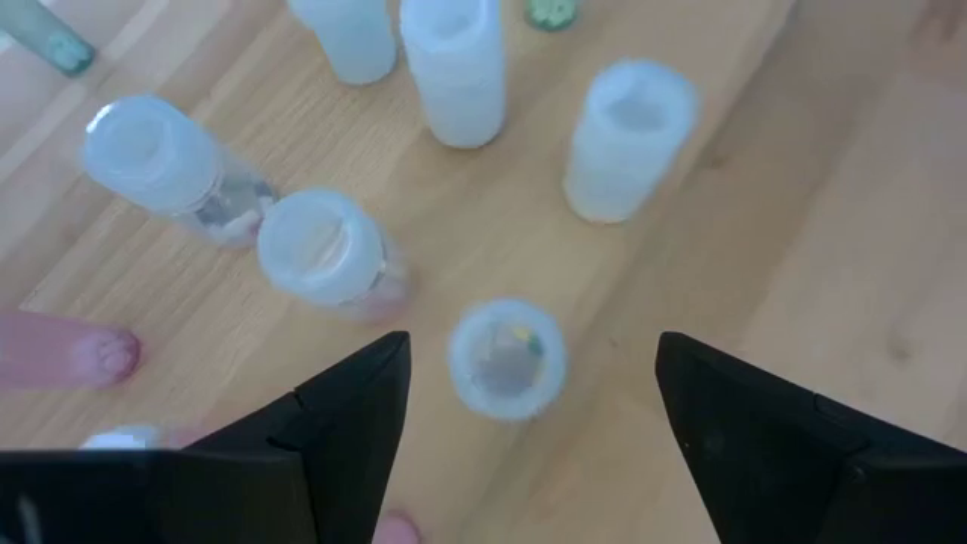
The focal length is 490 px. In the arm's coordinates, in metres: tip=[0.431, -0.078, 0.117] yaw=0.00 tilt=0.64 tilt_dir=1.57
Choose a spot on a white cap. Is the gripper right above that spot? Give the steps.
White cap: pixel (321, 239)
Where the gripper would land: (525, 371)
Gap right in the picture ~ -0.057 m
Gap up in the picture ~ 0.037 m
Picture right, in the arm's axes = (cos(yaw), sin(yaw)) = (cos(0.00), sin(0.00)) = (1.000, 0.000)
Picture up, in the arm's axes = (-sin(yaw), cos(yaw)) = (0.000, 1.000)
Move = gap right * picture right + gap up * picture up = -0.057 * (1.000, 0.000) + 0.037 * (0.000, 1.000) = (-0.057, 0.037) m
Target = tip + move = (0.431, -0.078) + (-0.057, 0.037) = (0.374, -0.041) m
Length of the move = sqrt((-0.057)**2 + 0.037**2) = 0.068 m
Lined up (within 0.02 m)? 0.068 >= 0.02, so no
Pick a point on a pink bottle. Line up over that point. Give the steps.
Pink bottle: pixel (62, 352)
Where the gripper would land: (525, 371)
Gap right in the picture ~ -0.152 m
Gap up in the picture ~ 0.008 m
Picture right, in the arm's axes = (cos(yaw), sin(yaw)) = (cos(0.00), sin(0.00)) = (1.000, 0.000)
Picture up, in the arm's axes = (-sin(yaw), cos(yaw)) = (0.000, 1.000)
Move = gap right * picture right + gap up * picture up = -0.152 * (1.000, 0.000) + 0.008 * (0.000, 1.000) = (-0.152, 0.008) m
Target = tip + move = (0.431, -0.078) + (-0.152, 0.008) = (0.279, -0.070) m
Length of the move = sqrt((-0.152)**2 + 0.008**2) = 0.152 m
Lined up before moving (within 0.02 m)? 0.152 >= 0.02, so no
